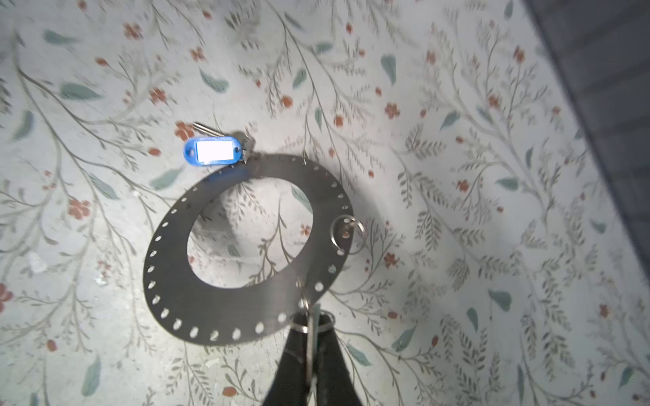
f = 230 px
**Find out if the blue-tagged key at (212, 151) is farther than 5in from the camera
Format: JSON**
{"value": true}

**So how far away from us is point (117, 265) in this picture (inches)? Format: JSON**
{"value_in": 7.0}

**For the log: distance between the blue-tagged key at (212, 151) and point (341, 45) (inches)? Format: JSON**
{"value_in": 6.5}

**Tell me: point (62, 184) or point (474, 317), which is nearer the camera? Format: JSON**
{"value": "point (62, 184)"}

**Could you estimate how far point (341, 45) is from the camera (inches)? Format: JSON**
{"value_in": 9.3}

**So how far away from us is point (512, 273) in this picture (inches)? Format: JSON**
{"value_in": 9.7}

